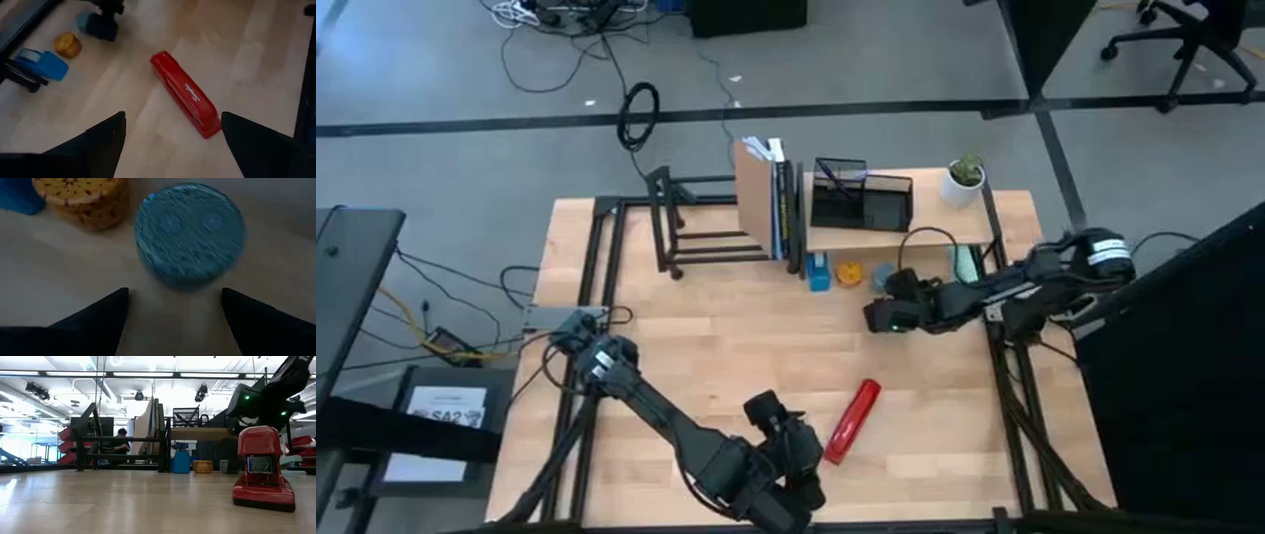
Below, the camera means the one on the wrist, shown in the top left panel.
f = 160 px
Can you tell me which is farther away, the point at (156, 45) or the red stapler @ (185, 94)? Return JSON. Answer: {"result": "point at (156, 45)"}
When you look at this photo, can you tell me which of the two, the point at (36, 114) or the point at (274, 123), is positioned farther away from the camera that took it? Return JSON. Answer: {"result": "point at (36, 114)"}
Based on this photo, what's the distance between the point at (203, 116) and the red stapler @ (185, 94) in metres? Return JSON. Answer: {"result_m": 0.047}
